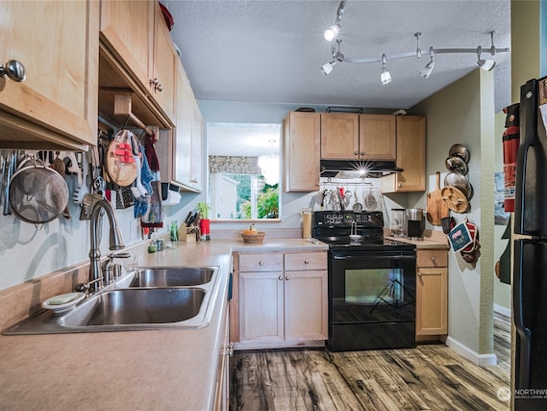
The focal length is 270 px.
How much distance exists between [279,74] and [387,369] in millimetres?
2558

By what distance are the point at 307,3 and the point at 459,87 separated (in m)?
1.78

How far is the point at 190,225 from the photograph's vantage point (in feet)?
8.78

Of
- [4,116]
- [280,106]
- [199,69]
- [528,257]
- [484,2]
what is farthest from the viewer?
[280,106]

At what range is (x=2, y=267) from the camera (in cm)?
73

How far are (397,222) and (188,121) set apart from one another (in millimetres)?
2419

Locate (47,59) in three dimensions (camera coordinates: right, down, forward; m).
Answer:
(-0.44, -0.28, 0.50)

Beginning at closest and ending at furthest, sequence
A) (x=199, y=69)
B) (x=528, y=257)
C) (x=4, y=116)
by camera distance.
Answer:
1. (x=4, y=116)
2. (x=528, y=257)
3. (x=199, y=69)

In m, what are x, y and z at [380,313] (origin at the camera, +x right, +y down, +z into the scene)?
(0.95, 0.96, 2.43)

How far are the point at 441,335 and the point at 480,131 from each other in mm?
1855

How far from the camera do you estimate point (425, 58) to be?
82.5 inches

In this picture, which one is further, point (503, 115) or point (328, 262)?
point (503, 115)

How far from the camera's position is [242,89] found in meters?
2.59

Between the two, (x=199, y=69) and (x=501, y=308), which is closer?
(x=199, y=69)

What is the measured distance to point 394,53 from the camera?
2.04 meters

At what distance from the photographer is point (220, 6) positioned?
59.8 inches

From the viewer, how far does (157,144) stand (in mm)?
1633

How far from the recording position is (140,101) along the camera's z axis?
1206 millimetres

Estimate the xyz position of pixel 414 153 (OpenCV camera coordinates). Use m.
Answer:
(1.47, -0.54, 2.88)

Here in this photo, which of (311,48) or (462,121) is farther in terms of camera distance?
(462,121)

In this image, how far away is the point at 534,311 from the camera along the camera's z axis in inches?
41.5

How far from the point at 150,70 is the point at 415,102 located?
2.83 metres

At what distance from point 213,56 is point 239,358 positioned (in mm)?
2437
